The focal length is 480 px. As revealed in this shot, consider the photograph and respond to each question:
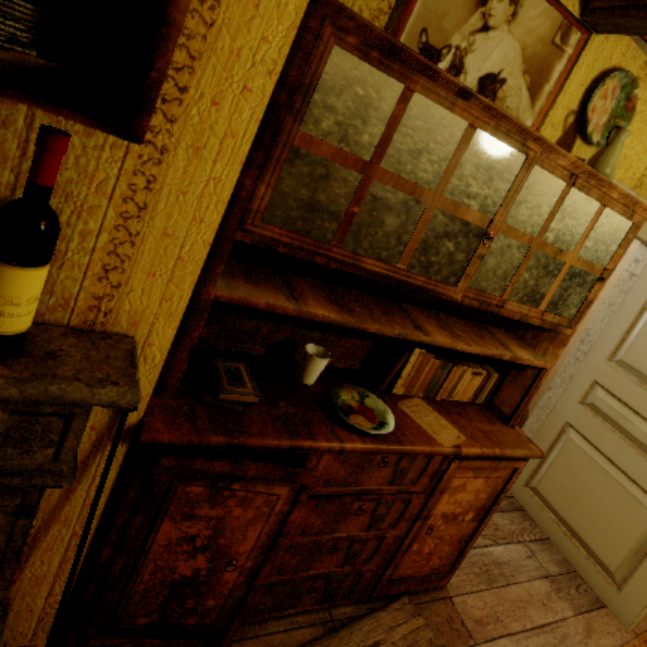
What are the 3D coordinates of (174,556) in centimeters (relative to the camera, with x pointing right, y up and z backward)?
(-48, -74, -171)

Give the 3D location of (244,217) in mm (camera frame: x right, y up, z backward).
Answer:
(-220, 304, -1336)

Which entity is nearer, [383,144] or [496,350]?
[383,144]

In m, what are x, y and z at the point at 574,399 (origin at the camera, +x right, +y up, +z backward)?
(1.82, -0.53, -3.43)

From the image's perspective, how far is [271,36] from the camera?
40.0 inches

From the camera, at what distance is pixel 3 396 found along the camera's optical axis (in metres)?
1.01

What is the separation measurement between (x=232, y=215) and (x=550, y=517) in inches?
130

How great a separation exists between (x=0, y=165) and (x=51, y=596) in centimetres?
136

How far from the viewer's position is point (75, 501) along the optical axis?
1.51m

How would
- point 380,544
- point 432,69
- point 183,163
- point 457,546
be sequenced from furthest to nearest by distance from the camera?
point 457,546 → point 380,544 → point 432,69 → point 183,163

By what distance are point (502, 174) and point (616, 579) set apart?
287cm

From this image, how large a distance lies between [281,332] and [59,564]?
102 centimetres

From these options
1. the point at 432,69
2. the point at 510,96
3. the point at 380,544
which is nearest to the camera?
the point at 432,69

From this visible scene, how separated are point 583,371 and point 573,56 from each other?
2245mm

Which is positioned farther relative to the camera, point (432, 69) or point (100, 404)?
point (432, 69)

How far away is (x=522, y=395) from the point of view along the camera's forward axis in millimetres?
2432

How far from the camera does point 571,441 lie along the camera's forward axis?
3.41 metres

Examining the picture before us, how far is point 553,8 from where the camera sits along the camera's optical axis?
179cm

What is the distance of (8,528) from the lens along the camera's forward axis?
129 cm

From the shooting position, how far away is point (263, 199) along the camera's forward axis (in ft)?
4.34

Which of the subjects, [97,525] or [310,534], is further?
[310,534]

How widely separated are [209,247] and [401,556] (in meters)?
1.79

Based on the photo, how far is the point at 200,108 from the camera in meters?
1.05
